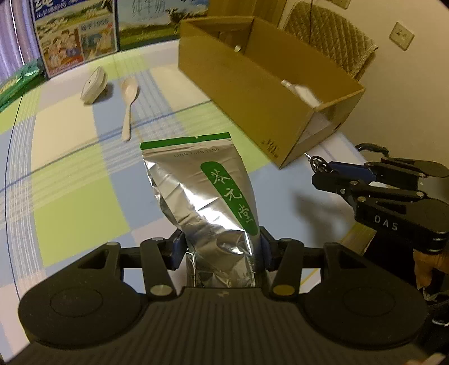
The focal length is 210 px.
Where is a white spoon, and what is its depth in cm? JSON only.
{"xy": [130, 86], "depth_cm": 36.7}
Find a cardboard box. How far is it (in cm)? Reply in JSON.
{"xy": [242, 81], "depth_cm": 29.5}
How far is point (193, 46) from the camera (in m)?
0.344
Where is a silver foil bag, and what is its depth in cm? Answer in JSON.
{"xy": [198, 178], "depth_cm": 13.5}
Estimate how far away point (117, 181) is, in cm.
27.8
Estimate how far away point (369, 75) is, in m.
0.628
